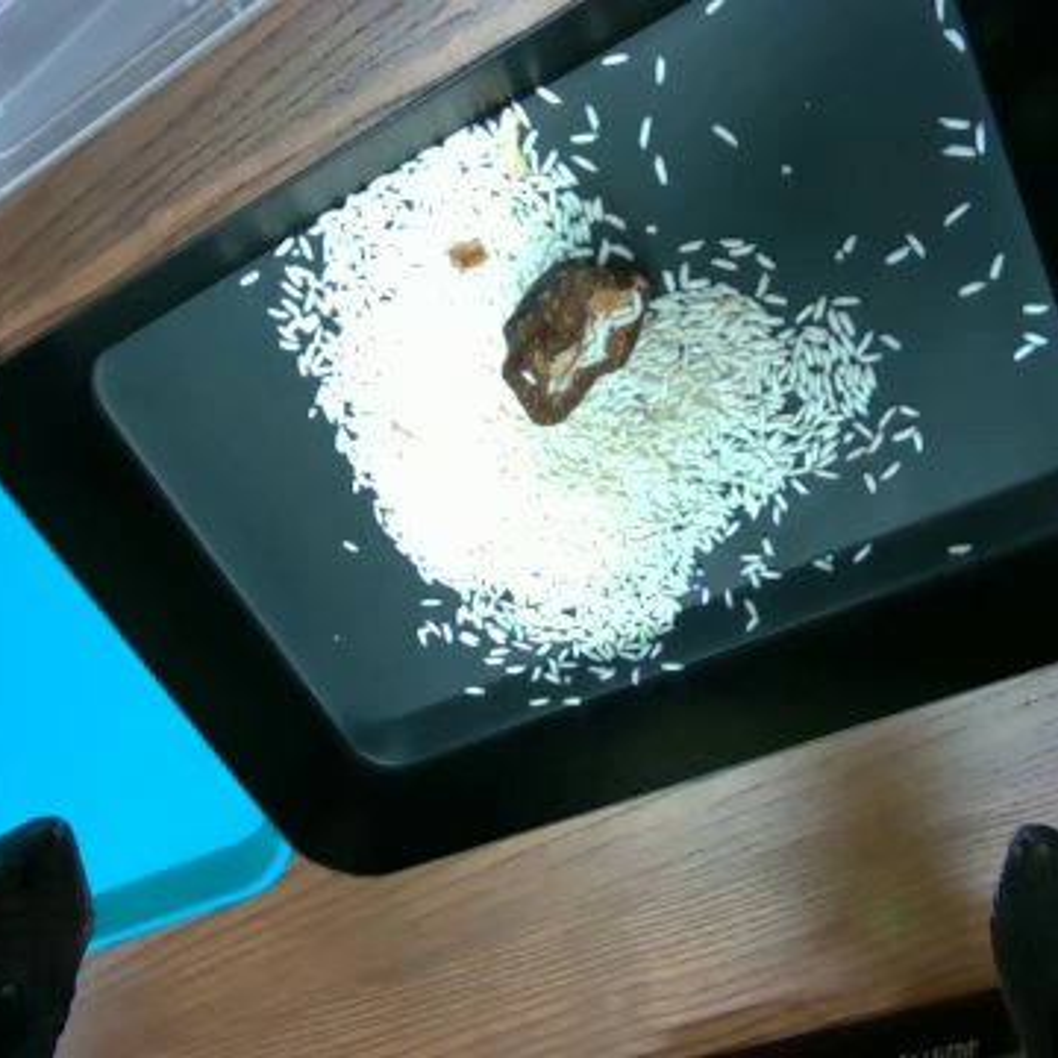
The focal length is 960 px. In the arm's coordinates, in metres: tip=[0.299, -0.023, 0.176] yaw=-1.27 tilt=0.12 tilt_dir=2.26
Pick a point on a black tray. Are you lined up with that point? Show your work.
Black tray: pixel (398, 768)
Spot straight below the gripper: (611, 366)
Offset right in the image ≈ -0.068 m
Offset up in the image ≈ -0.149 m
Image right, in the arm's axes = (cos(yaw), sin(yaw)) = (cos(-1.27), sin(-1.27)) = (0.296, -0.955)
Image up, in the arm's axes = (-sin(yaw), cos(yaw)) = (0.955, 0.296)
Move = offset right × image right + offset up × image up = -0.068 × (0.296, -0.955) + (-0.149) × (0.955, 0.296) = (-0.162, 0.021) m
Goal = tip + move = (0.299, -0.023) + (-0.162, 0.021) = (0.137, -0.002) m
Distance to move = √((-0.162)² + 0.021²) = 0.163 m
Lined up (within 0.02 m)? 0.163 ≥ 0.02, so no
